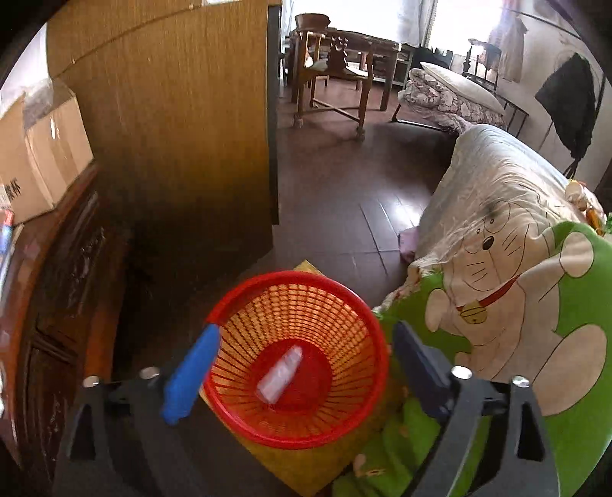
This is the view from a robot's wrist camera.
> How far from the camera would you say the surface at (x=148, y=139) is?
A. 15.4in B. 7.5in
A. 15.4in
> What distance separates the surface at (x=389, y=68) from the camera?
A. 24.2in B. 15.5in C. 58.8in D. 37.7in
C. 58.8in
> How distant is the surface at (x=480, y=271) from the surface at (x=126, y=279)?
A. 28.0in B. 39.6in
A. 28.0in
> Seen from the camera, which is farther off, the surface at (x=351, y=265) or the surface at (x=185, y=384)?
A. the surface at (x=185, y=384) B. the surface at (x=351, y=265)
B. the surface at (x=351, y=265)
> Under 6in from the camera, the surface at (x=257, y=293)?
A. Yes B. No
B. No
